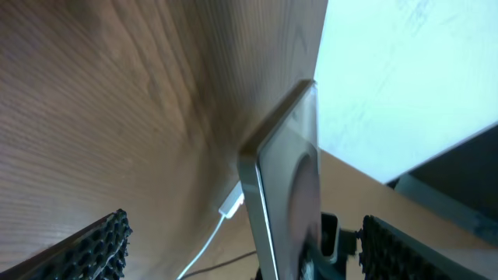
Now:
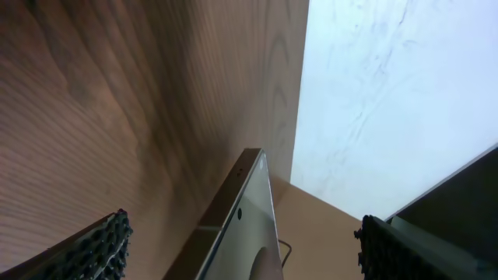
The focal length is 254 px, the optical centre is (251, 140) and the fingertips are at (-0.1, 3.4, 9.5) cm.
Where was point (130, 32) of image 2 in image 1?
out of view
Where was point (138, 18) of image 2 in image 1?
out of view
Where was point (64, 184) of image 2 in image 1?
[73, 119]
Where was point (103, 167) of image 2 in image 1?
[113, 104]
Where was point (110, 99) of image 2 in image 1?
[117, 24]
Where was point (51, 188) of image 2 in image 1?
[60, 122]
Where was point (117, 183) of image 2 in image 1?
[129, 122]
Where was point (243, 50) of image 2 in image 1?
out of view
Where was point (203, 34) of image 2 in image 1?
out of view
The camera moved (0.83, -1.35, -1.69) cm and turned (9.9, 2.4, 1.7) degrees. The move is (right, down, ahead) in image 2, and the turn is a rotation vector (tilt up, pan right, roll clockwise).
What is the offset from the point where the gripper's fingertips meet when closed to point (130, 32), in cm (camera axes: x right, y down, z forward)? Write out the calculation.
Same point in image 1: out of view, so can't triangulate
Depth ~ 16.9 cm
Right of the camera ~ -8.2 cm
Down from the camera ~ -7.3 cm
Offset = (right, down, depth) - fingertips = (-8.2, -7.3, 16.9) - (-0.1, 3.4, 9.5) = (-8.1, -10.7, 7.4) cm
If I closed now, would that point be between the fingertips? no
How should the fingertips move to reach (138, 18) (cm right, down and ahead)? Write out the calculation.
Same point in image 1: out of view, so can't triangulate
Depth ~ 17.0 cm
Right of the camera ~ -7.7 cm
Down from the camera ~ -8.3 cm
Offset = (right, down, depth) - fingertips = (-7.7, -8.3, 17.0) - (-0.1, 3.4, 9.5) = (-7.6, -11.7, 7.5) cm
If I closed now, would that point be between the fingertips? no
